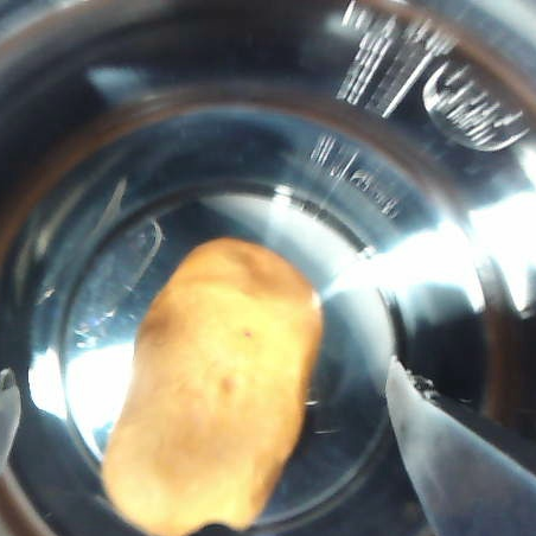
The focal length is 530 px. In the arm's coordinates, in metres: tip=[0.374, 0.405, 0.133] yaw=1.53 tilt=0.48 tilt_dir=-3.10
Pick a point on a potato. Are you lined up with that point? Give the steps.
Potato: at (215, 385)
Going straight down, the gripper lands at: (208, 382)
Offset right in the image ≈ 0.001 m
Offset up in the image ≈ -0.001 m
Image right, in the arm's axes = (cos(yaw), sin(yaw)) = (cos(1.53), sin(1.53)) = (0.041, 0.999)
Image up, in the arm's axes = (-sin(yaw), cos(yaw)) = (-0.999, 0.041)
Move = offset right × image right + offset up × image up = 0.001 × (0.041, 0.999) + (-0.001) × (-0.999, 0.041) = (0.001, 0.001) m
New position = tip + move = (0.374, 0.405) + (0.001, 0.001) = (0.375, 0.406) m
Distance to move = √(0.001² + 0.001²) = 0.001 m
Lined up (within 0.02 m)? 0.001 < 0.02, so yes
